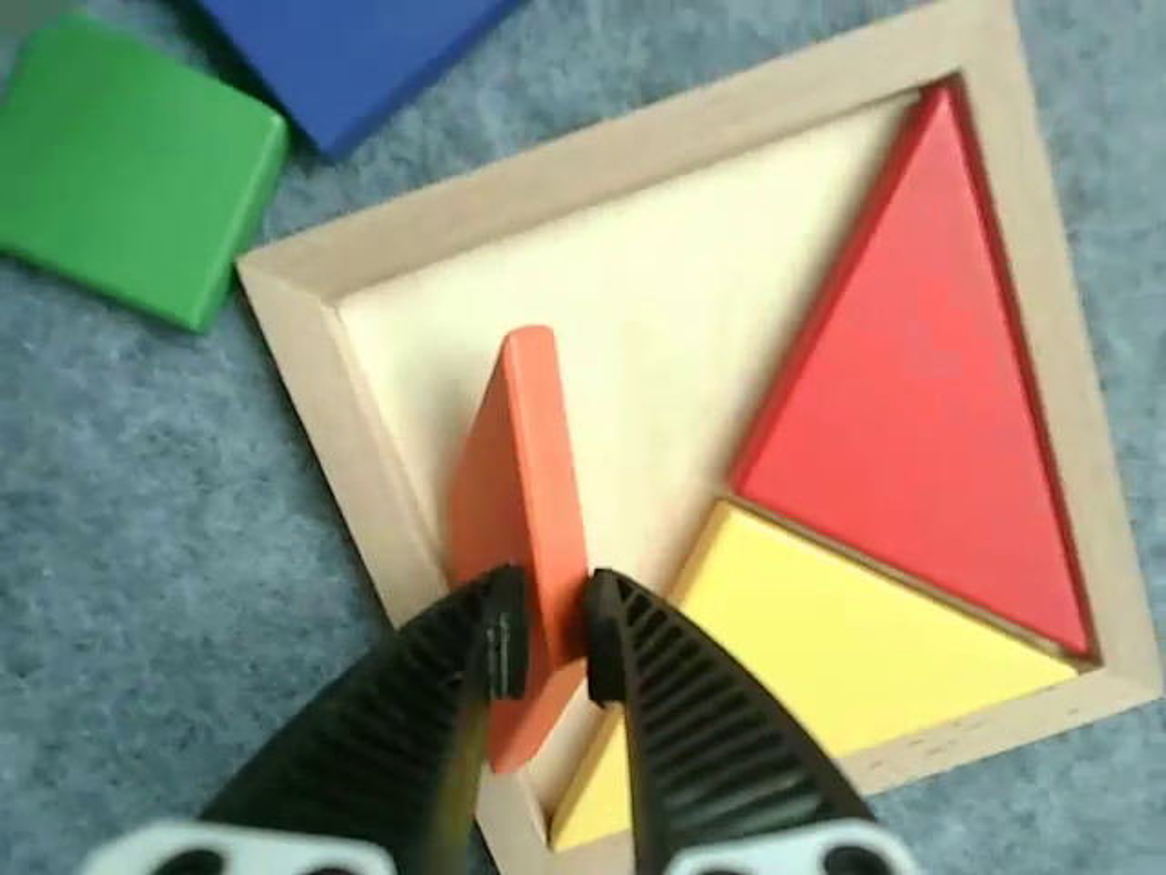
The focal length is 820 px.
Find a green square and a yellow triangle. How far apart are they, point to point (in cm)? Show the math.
Green square: at (139, 164), depth ≈ 11.8 cm
Yellow triangle: at (871, 664), depth ≈ 14.0 cm
Difference across the image ≈ 13.6 cm
Depth difference = 14.0 − 11.8 = 2.2 cm
Total distance = √(difference across the image² + depth difference²) = √(13.6² + 2.2²) = 13.8 cm
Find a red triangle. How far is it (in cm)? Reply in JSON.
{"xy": [516, 511], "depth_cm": 11.9}
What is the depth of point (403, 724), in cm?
9.0
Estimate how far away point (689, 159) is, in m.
0.122
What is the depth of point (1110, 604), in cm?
14.1
